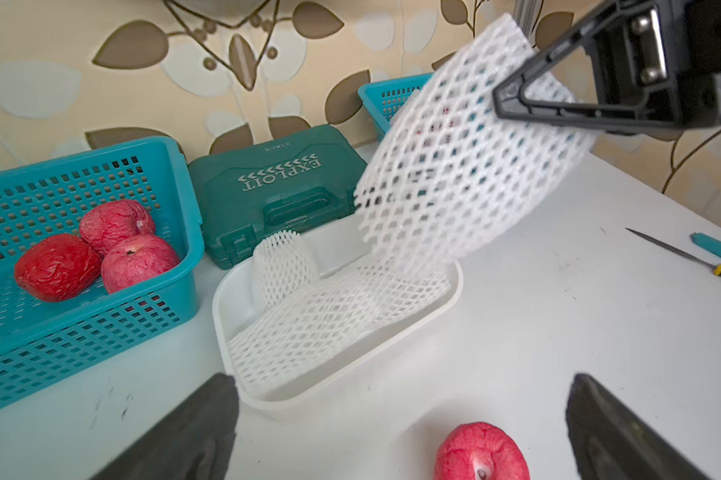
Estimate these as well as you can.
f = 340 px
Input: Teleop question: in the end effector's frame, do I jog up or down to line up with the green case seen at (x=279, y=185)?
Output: down
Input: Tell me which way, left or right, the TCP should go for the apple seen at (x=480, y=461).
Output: right
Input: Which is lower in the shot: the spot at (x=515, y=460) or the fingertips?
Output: the spot at (x=515, y=460)
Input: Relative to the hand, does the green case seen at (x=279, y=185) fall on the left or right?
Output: left
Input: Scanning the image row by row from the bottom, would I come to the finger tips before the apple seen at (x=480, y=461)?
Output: no
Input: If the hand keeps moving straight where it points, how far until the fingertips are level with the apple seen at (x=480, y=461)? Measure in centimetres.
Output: 8.5cm
